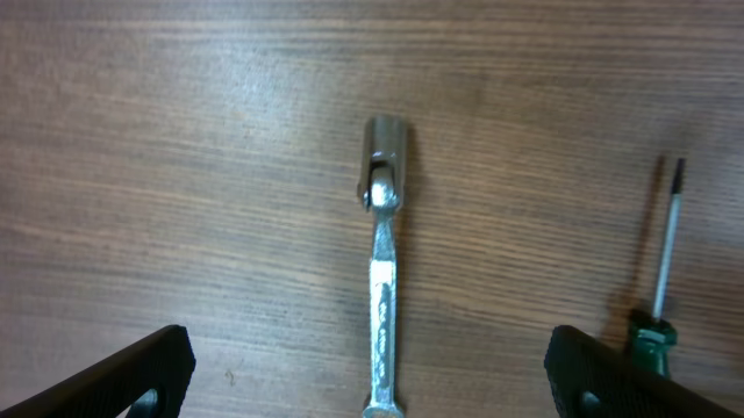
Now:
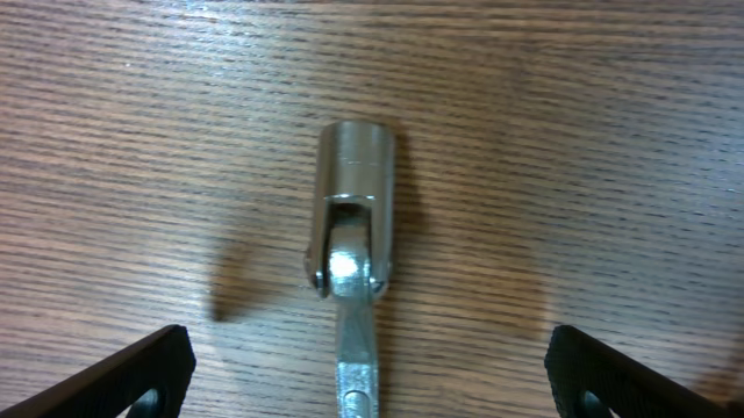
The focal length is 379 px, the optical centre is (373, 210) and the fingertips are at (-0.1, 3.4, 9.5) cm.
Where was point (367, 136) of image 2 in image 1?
[391, 123]
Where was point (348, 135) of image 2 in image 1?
[380, 121]
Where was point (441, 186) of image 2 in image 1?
[434, 159]
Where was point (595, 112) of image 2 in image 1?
[524, 114]
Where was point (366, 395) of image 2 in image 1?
[389, 287]
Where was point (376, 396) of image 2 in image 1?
[394, 289]
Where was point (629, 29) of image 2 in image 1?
[538, 68]
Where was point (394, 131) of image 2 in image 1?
[406, 126]
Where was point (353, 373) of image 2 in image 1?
[381, 269]
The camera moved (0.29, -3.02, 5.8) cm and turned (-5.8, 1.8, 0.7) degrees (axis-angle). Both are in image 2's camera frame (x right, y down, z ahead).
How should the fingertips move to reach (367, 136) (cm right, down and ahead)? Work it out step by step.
Same point in image 1: (391, 123)
Lens distortion: small
Without the rotation = (391, 123) rotated by (5.8, -1.8, -0.7) degrees = (378, 81)
Shift in y = 81 - 136 = -55 px
Pixels from centre = 81 - 210 = -129 px
Depth = (focal length * move down - pixels from centre * move ahead) / shift = (379 * (-3.02) - (-129) * 5.8) / (-55) = (-1144.58 - (-748.2)) / (-55) = -396.38 / (-55) = 7.2 cm
Right of the camera = (x - centre x) * depth / focal length = (367 - 373) * 7.2 / 379 = -0.1 cm
Down from the camera = (y - centre y) * depth / focal length = (136 - 210) * 7.2 / 379 = -1.4 cm
Offset = (right, down, depth) - fingertips = (-0.1, -1.4, 7.2) - (-0.1, 3.4, 9.5) = (0.0, -4.8, -2.3) cm
Is that point where the fingertips would close? no
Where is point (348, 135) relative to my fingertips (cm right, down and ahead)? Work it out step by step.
Same point in image 1: (380, 121)
Lens distortion: small
Without the rotation = (380, 121) rotated by (5.8, -1.8, -0.7) degrees = (367, 79)
Shift in y = 79 - 135 = -56 px
Pixels from centre = 79 - 210 = -131 px
Depth = (focal length * move down - pixels from centre * move ahead) / shift = (379 * (-3.02) - (-131) * 5.8) / (-56) = (-1144.58 - (-759.8)) / (-56) = -384.78 / (-56) = 6.9 cm
Right of the camera = (x - centre x) * depth / focal length = (348 - 373) * 6.9 / 379 = -0.5 cm
Down from the camera = (y - centre y) * depth / focal length = (135 - 210) * 6.9 / 379 = -1.4 cm
Offset = (right, down, depth) - fingertips = (-0.5, -1.4, 6.9) - (-0.1, 3.4, 9.5) = (-0.4, -4.8, -2.6) cm
Is that point where the fingertips would close? no
